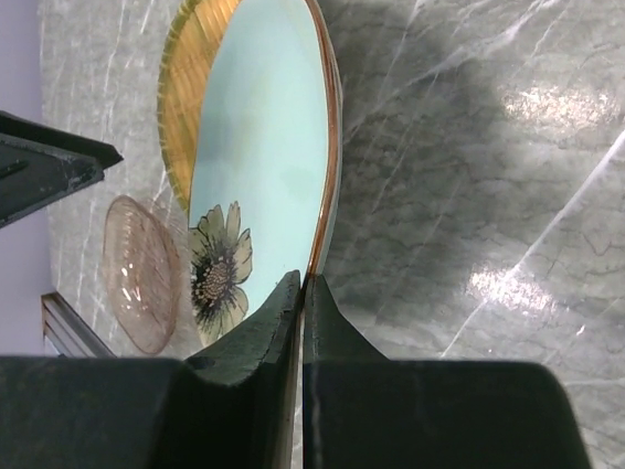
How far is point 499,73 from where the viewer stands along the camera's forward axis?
0.587ft

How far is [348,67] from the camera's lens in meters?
0.234

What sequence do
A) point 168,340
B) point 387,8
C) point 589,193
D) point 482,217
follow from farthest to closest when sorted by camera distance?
point 168,340 → point 387,8 → point 482,217 → point 589,193

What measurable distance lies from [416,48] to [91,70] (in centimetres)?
41.3

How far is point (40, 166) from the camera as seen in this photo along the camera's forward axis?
0.231m

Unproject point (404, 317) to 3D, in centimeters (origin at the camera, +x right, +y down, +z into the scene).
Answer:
(4.8, 4.4, 22.8)

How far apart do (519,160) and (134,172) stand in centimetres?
36.8

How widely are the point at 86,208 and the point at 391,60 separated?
0.460m

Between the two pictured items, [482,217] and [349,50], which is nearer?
[482,217]

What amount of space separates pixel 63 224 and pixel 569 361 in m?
0.637

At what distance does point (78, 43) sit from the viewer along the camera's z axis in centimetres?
49.6

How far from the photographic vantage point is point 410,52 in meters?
0.206

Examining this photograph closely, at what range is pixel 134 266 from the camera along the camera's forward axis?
44.8cm

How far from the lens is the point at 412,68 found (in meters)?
0.207

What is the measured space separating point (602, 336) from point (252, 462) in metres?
0.159

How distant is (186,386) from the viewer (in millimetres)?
37

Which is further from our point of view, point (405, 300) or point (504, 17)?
point (405, 300)

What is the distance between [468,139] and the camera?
0.629 feet

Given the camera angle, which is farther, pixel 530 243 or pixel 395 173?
pixel 395 173

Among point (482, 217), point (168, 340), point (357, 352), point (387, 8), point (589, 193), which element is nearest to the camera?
point (357, 352)

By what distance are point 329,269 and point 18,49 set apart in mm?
608

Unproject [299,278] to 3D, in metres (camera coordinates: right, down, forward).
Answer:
(-0.004, 0.014, 0.139)

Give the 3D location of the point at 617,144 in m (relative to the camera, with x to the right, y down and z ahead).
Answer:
(0.111, -0.033, 0.153)
